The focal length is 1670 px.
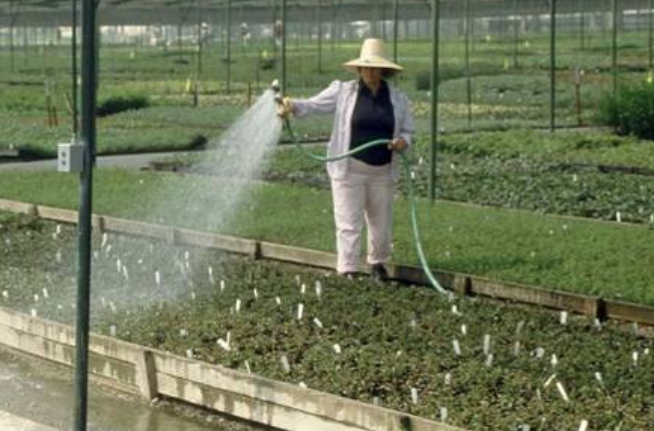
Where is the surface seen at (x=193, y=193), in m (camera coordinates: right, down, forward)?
(-1.55, -0.25, 19.43)

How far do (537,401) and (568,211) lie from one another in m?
8.66

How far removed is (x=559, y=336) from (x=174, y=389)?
2.45 m

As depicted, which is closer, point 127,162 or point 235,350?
point 235,350

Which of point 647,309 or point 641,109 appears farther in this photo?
point 641,109

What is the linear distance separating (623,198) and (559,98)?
19.3 m

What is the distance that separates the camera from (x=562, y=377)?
9253 millimetres

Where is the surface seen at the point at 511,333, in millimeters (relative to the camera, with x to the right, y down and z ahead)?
(1155, 742, 10552)

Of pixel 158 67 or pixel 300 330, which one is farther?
pixel 158 67

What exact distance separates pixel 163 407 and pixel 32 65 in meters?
59.9

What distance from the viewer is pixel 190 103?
123ft

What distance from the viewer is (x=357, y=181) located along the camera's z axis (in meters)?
12.7

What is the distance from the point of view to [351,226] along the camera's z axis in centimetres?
1269

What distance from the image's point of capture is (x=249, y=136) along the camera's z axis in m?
26.1

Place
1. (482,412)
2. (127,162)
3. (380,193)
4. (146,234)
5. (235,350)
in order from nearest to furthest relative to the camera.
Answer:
(482,412), (235,350), (380,193), (146,234), (127,162)

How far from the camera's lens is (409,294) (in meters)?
12.0

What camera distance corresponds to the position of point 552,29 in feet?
73.4

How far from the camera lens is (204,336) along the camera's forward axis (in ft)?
34.7

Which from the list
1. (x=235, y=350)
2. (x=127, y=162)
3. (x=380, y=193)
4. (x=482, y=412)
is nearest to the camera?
(x=482, y=412)

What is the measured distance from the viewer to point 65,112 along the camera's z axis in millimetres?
34233

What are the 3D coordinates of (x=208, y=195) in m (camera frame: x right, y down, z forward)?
(-1.38, -0.24, 19.41)

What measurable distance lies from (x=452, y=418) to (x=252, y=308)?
3.41m

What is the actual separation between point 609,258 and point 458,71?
35.6 metres
